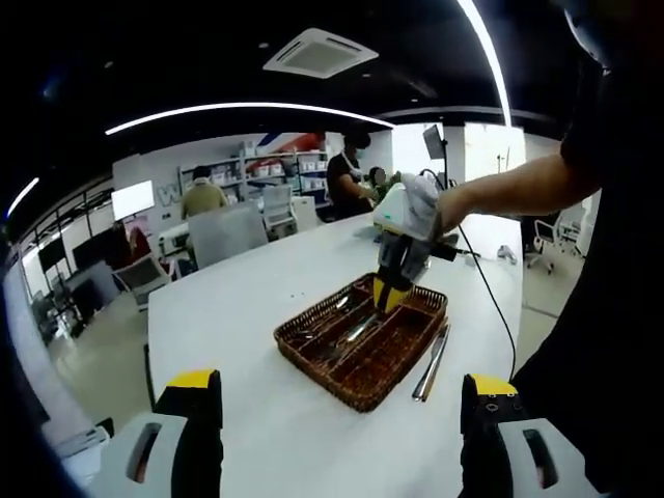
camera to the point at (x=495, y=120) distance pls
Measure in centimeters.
around 317.7 centimeters
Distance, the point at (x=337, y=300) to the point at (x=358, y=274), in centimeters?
around 20.5 centimeters
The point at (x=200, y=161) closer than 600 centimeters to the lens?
yes
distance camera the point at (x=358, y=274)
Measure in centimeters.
around 75.5 centimeters
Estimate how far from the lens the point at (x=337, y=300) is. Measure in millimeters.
around 572 millimeters
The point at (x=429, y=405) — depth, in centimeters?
around 29.9 centimeters
